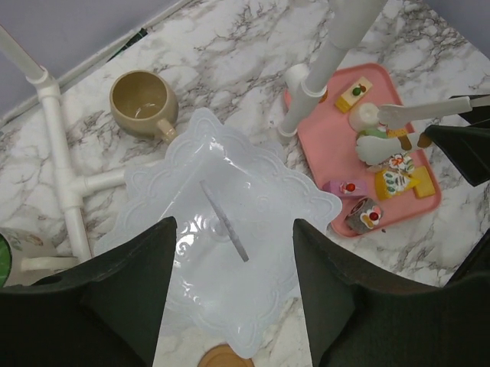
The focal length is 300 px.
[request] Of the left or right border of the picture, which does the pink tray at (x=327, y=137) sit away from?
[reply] Left.
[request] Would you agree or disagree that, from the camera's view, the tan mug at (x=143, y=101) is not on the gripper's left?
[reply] Disagree.
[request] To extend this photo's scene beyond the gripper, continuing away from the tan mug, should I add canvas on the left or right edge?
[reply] Right.
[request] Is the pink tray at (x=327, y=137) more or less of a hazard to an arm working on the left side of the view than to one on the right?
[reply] Less.
